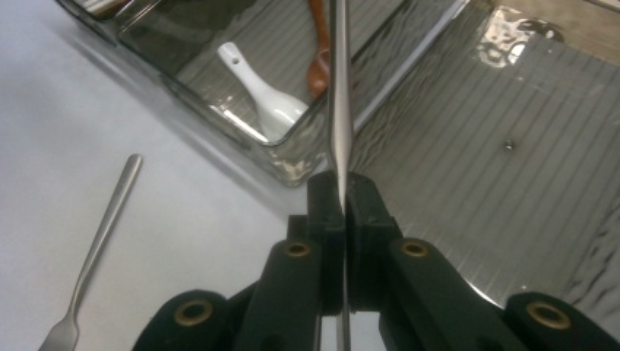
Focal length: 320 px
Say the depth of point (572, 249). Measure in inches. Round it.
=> 8 in.
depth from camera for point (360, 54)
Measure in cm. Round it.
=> 19 cm.
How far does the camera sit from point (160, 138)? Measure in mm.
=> 276 mm.
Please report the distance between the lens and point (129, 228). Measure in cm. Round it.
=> 25 cm.
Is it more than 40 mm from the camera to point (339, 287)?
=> Yes.
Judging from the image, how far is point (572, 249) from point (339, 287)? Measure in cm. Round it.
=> 22 cm.
